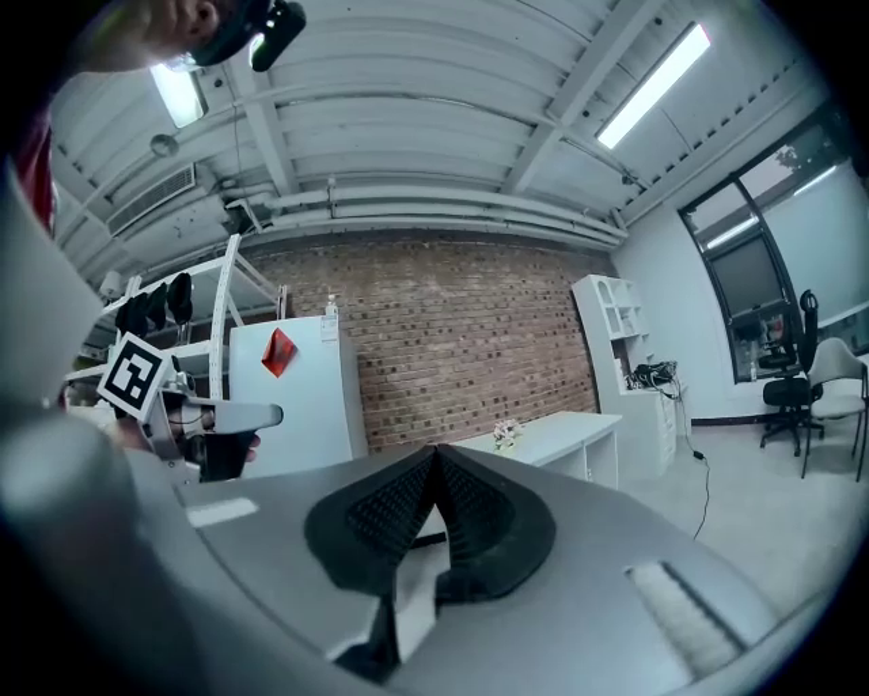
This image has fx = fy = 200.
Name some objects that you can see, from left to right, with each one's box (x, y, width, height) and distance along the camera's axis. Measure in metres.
- white refrigerator: [229, 317, 139, 161], 0.706 m
- white cabinet: [454, 412, 167, 77], 0.938 m

